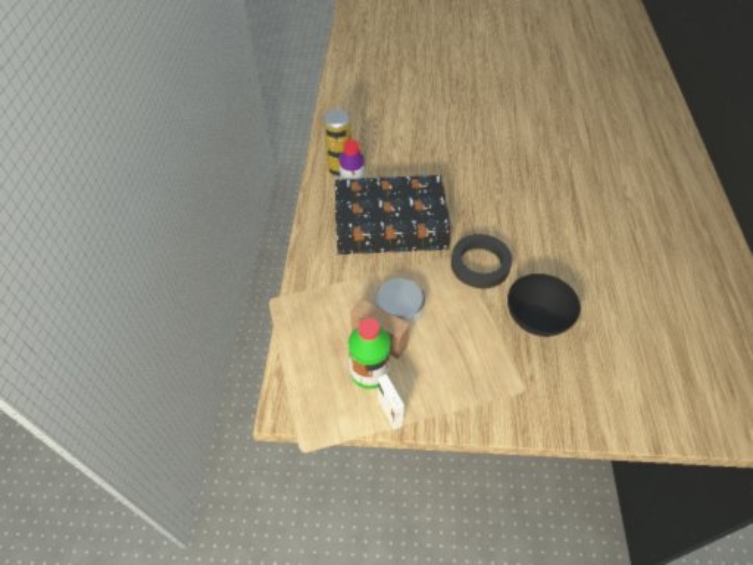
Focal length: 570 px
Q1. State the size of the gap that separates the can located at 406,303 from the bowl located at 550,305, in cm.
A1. 14

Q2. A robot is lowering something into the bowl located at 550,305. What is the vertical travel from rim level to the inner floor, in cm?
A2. 5

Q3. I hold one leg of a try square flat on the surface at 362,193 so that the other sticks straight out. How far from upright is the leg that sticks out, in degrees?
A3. 0

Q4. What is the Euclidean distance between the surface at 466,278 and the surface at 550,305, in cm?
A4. 15

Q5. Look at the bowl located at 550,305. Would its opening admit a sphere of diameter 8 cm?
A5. Yes.

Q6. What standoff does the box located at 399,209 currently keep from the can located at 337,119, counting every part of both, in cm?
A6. 6

